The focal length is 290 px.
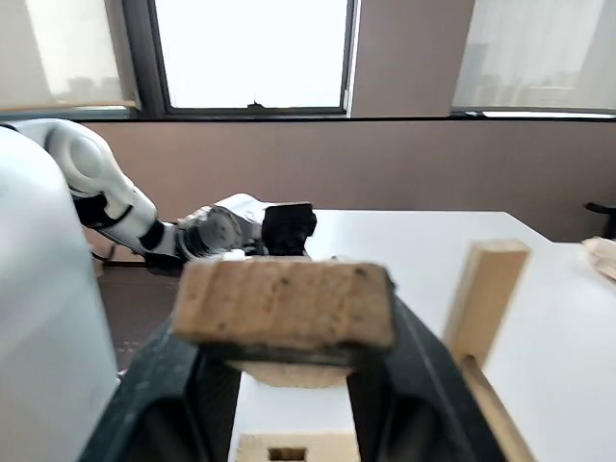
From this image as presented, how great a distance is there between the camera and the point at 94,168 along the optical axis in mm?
325

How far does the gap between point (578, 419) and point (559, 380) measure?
53 mm

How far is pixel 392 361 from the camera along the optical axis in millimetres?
61

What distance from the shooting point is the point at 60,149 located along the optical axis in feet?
0.972

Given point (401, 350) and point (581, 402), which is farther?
point (581, 402)

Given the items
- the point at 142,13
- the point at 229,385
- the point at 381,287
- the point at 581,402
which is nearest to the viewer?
the point at 381,287

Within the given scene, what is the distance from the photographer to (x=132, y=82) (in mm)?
1300

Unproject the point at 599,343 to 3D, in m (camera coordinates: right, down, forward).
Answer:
(0.433, 0.140, 0.421)

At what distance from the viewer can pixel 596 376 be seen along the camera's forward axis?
37.2cm

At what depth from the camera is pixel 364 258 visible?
637mm

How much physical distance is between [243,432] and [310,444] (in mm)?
76

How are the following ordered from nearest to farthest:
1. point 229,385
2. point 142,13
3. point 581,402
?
point 229,385, point 581,402, point 142,13

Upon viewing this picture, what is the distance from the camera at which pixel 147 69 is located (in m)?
1.283

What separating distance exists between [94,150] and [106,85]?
4.387 feet

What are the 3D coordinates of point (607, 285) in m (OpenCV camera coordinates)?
(0.571, 0.071, 0.540)

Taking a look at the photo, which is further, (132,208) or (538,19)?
(538,19)

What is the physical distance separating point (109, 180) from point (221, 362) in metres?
0.361

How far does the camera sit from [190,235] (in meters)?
0.416

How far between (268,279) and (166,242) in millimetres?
408

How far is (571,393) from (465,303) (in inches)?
11.08

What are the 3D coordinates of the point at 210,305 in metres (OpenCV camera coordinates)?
(-0.019, 0.012, 0.059)

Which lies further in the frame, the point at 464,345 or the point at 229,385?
the point at 464,345

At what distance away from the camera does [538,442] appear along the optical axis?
0.305 metres
